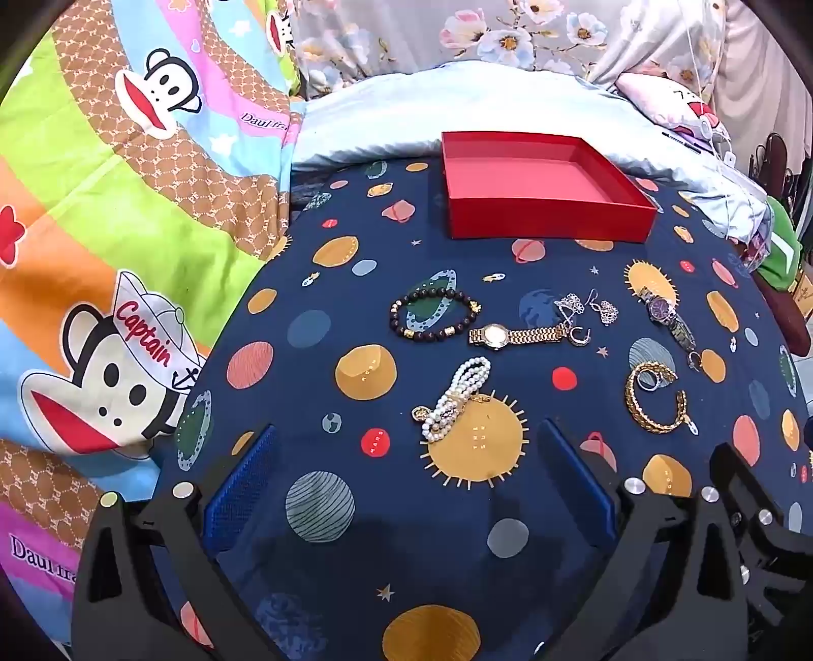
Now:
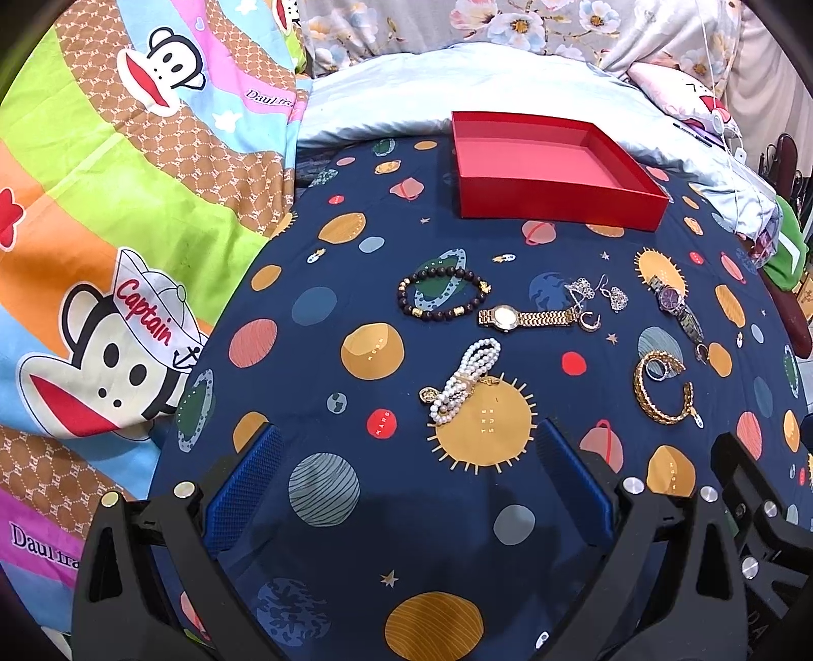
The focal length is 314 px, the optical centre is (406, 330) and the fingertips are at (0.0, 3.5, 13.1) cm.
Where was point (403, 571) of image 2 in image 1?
[398, 585]
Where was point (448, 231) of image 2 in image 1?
[439, 252]
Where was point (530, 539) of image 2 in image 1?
[524, 551]
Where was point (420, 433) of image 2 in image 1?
[413, 451]
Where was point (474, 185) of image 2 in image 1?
[464, 206]
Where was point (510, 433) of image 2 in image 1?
[502, 449]
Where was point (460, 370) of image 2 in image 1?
[451, 388]
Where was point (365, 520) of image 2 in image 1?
[360, 536]
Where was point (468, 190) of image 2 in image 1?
[459, 211]
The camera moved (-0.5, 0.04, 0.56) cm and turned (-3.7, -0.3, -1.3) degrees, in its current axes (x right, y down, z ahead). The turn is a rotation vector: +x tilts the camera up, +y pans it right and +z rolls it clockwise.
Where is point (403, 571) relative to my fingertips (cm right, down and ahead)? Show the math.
In image 1: (398, 585)
Lens distortion: too large to triangulate
Estimated depth ≈ 13.9 cm
Right of the camera ≈ -0.2 cm
Down from the camera ≈ 13.7 cm
From the fingertips = (right, down, depth) − fingertips = (-0.2, 13.7, 13.9) − (0.0, 3.5, 13.1) = (-0.2, 10.2, 0.8) cm
Would closing now pinch that exact spot? no
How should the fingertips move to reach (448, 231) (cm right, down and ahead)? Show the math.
In image 1: (439, 252)
Lens distortion: small
Without the rotation = (439, 252) rotated by (3.7, 0.3, 1.3) degrees = (443, 231)
Parallax in x = 443 − 448 = -5 px, too small to triangulate
Estimated depth ≈ 29.3 cm
Right of the camera ≈ 4.1 cm
Down from the camera ≈ -9.7 cm
From the fingertips = (right, down, depth) − fingertips = (4.1, -9.7, 29.3) − (0.0, 3.5, 13.1) = (4.1, -13.2, 16.2) cm
Would closing now pinch that exact spot? no
